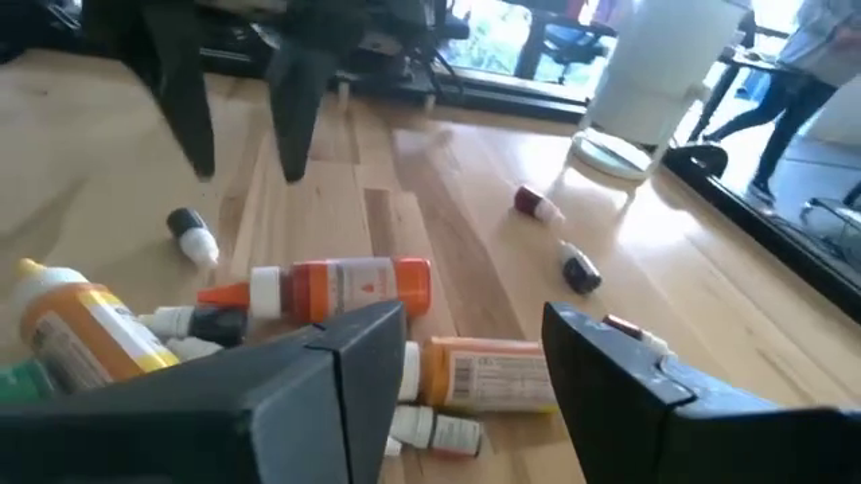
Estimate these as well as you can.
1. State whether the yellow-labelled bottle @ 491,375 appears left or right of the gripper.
Right
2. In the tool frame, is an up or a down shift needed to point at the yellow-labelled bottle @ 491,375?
Down
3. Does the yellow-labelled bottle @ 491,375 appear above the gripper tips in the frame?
No
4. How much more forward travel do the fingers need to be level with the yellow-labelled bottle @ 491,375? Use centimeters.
7.3 cm
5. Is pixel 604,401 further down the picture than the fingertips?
Yes
